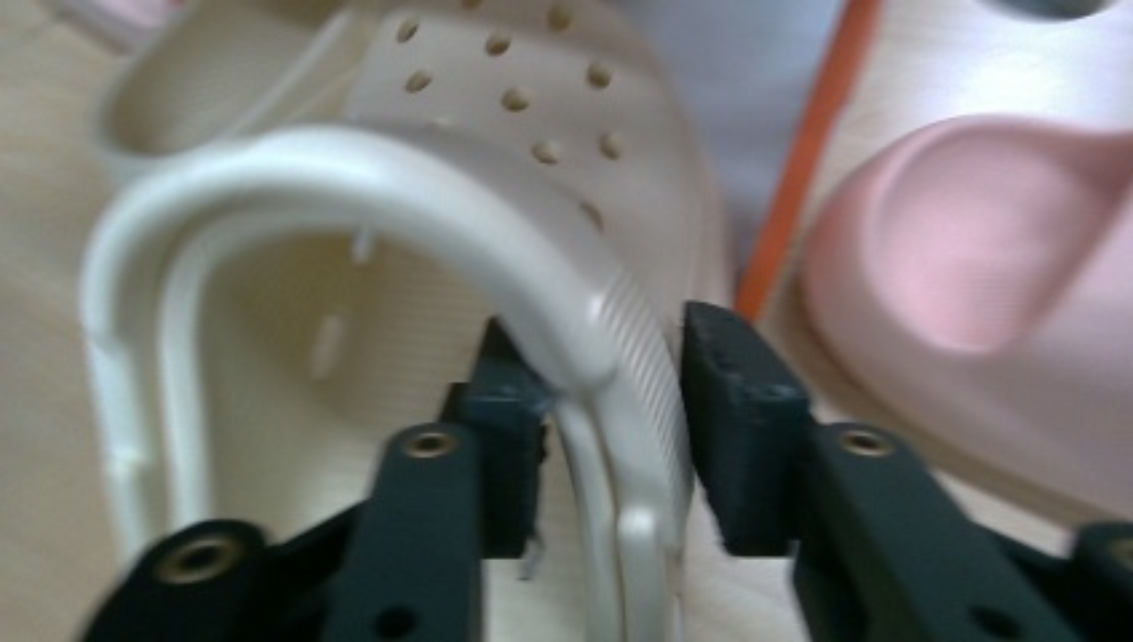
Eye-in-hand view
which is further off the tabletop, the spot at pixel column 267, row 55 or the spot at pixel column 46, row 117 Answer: The spot at pixel column 267, row 55
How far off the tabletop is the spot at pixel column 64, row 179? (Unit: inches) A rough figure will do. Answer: 0 inches
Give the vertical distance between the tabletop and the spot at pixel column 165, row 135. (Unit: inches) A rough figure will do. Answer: 2 inches
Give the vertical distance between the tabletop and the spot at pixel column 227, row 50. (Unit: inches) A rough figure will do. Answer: 2 inches
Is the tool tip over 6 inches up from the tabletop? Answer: No
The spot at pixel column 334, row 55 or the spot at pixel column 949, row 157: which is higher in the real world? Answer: The spot at pixel column 334, row 55
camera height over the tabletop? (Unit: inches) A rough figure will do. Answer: 7 inches
